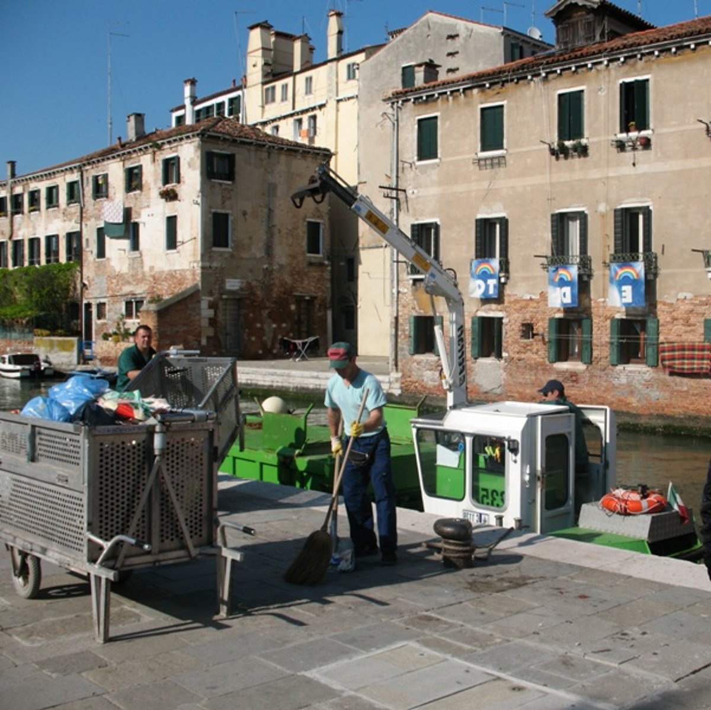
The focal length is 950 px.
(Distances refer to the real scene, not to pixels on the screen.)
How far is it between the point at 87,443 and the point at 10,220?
49371 mm

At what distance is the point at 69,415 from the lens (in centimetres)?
617

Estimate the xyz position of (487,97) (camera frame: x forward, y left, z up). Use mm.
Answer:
(28047, -3895, 7572)

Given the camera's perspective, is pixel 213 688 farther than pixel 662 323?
No

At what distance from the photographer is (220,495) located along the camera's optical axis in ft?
32.9

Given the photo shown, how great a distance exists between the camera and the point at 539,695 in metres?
4.69

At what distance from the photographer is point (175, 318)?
123ft

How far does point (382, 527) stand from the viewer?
7.22m

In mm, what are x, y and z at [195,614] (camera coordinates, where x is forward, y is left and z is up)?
(5996, 1008, -1630)

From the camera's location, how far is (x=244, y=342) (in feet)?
130

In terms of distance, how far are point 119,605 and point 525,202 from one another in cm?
2283

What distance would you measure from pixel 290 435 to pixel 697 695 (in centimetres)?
846

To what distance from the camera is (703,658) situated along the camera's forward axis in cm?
517

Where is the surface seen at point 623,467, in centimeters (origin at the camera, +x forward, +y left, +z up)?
(1992, -560, -235)

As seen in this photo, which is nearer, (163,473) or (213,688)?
(213,688)

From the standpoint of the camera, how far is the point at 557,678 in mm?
4910

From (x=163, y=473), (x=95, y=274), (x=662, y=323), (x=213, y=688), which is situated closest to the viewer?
(x=213, y=688)

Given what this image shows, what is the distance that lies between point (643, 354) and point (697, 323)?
5.87 feet

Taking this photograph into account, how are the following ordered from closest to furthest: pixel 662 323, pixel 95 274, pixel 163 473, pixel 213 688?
pixel 213 688, pixel 163 473, pixel 662 323, pixel 95 274

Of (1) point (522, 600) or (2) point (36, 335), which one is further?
(2) point (36, 335)

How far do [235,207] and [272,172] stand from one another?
2.41 meters

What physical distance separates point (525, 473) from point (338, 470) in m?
2.54

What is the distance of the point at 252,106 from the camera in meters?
50.7
